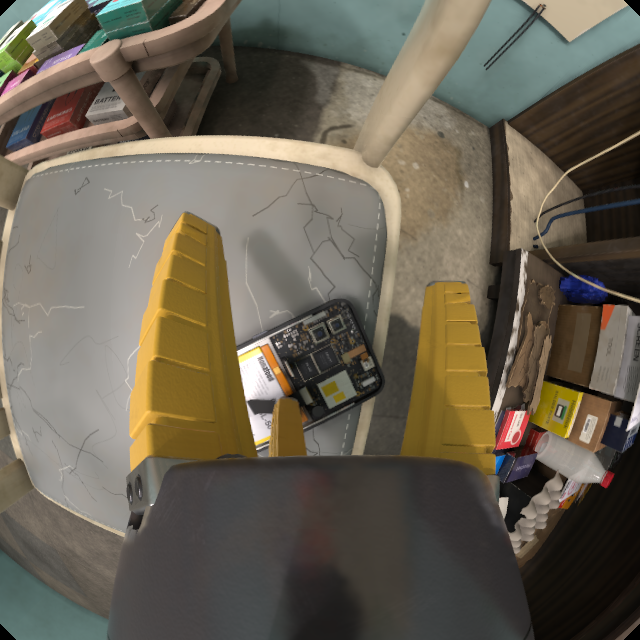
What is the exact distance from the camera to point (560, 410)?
1.392 ft

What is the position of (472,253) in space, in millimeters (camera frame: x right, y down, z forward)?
(444, -194, 671)

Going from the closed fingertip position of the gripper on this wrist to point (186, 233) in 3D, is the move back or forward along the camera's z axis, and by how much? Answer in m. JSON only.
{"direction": "back", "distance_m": 0.053}

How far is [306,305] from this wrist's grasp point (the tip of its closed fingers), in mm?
46

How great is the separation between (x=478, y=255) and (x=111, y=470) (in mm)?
897

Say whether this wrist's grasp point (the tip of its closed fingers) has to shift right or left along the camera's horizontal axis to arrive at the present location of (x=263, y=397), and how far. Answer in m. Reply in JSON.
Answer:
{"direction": "left", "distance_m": 0.034}

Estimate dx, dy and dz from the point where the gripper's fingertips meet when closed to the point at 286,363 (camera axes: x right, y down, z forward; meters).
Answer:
(-0.016, 0.027, 0.027)

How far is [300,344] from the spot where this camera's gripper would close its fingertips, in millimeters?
45

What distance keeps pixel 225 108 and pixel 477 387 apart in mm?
810

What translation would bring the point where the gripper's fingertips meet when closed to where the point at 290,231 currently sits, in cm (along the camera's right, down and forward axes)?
(-1.6, -6.1, 3.9)

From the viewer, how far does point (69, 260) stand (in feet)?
0.477

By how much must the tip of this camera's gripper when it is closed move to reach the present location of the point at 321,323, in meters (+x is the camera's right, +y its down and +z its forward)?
(0.006, 0.002, 0.040)

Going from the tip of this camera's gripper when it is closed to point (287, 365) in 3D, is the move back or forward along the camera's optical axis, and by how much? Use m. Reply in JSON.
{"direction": "forward", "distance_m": 0.027}

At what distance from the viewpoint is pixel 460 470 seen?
0.106 ft

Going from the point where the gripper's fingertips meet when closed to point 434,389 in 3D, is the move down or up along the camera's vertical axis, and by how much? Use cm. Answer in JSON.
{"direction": "down", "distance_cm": 2.0}

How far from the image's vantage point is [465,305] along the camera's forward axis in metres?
0.098

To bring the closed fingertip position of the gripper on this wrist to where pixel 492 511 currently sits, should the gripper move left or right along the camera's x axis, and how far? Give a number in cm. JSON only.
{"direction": "right", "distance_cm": 3.2}
